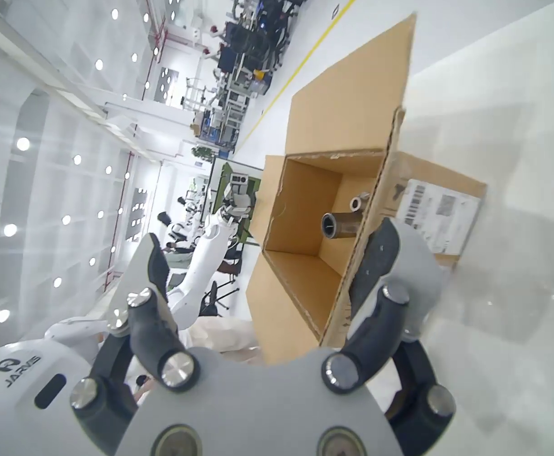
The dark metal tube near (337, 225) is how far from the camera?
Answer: 15.2 inches.
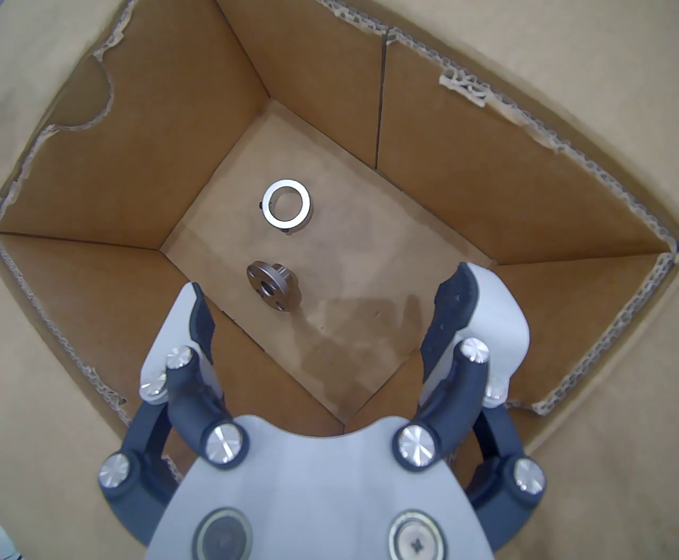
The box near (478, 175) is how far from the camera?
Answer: 5.6 inches.
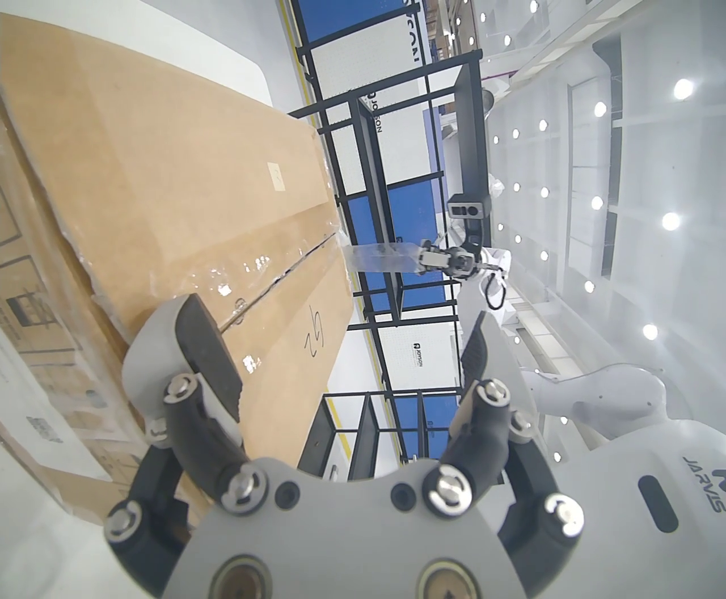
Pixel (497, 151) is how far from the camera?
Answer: 206.6 inches.
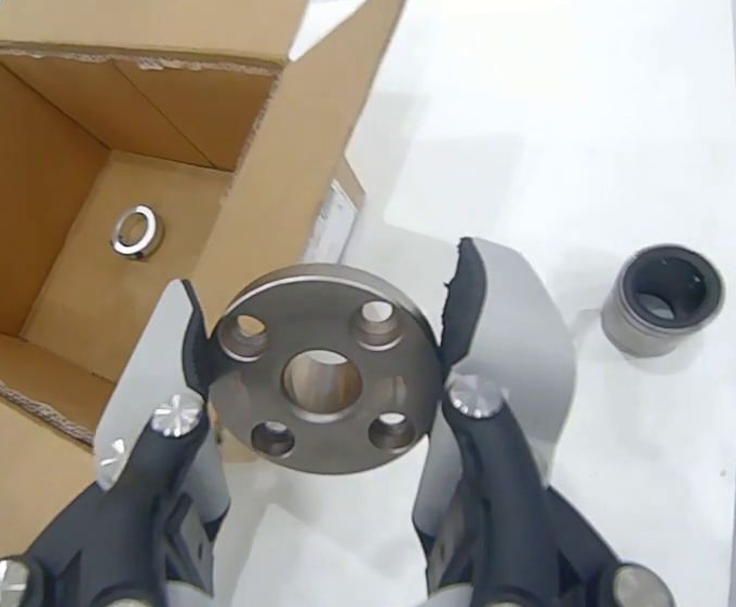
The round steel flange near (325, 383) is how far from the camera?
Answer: 4.7 inches.
